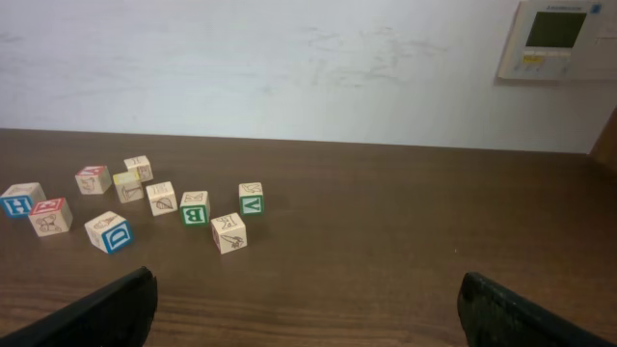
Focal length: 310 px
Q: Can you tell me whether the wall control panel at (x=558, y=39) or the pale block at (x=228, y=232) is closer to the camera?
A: The pale block is the nearer one.
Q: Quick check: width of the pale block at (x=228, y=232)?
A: I'd estimate 3.7 cm.
